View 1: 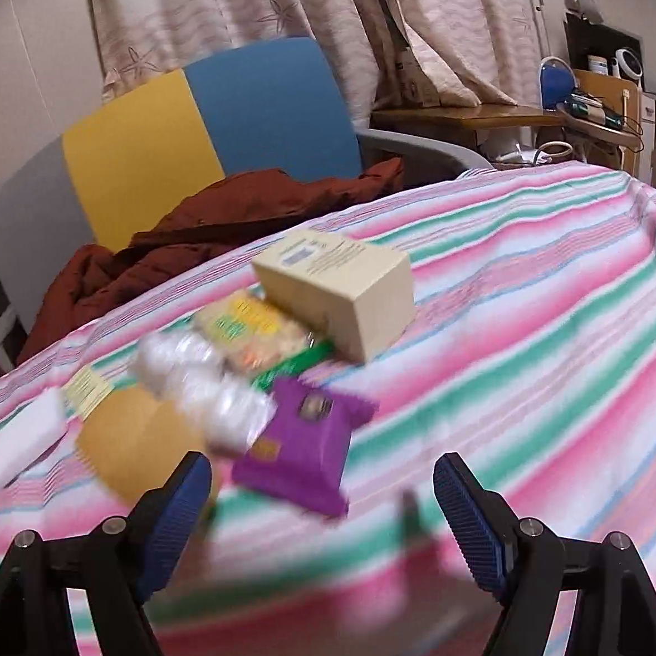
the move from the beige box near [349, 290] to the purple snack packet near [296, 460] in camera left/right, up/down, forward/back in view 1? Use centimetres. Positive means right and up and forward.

-2.5, -7.8, -3.5

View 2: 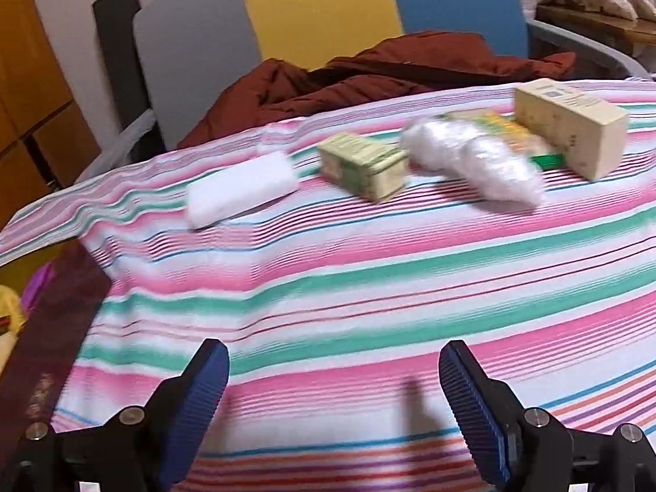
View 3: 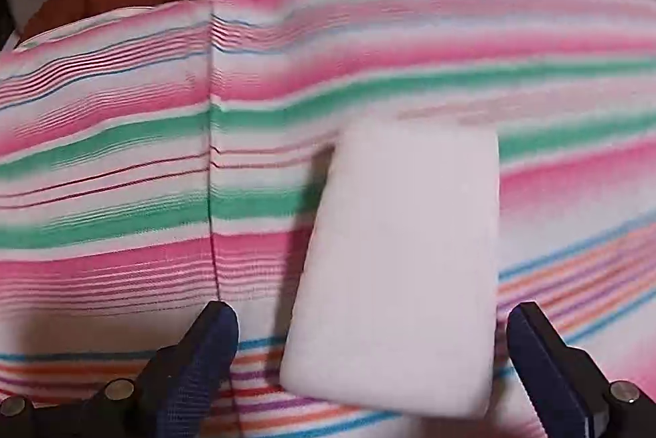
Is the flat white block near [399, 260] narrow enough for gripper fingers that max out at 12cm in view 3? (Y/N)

Y

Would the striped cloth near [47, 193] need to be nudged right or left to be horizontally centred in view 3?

right

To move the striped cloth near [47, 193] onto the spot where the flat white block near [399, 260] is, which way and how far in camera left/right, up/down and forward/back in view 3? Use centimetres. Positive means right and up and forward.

14.9, -1.9, -2.1

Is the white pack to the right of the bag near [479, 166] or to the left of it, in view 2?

left

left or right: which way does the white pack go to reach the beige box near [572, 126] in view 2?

right

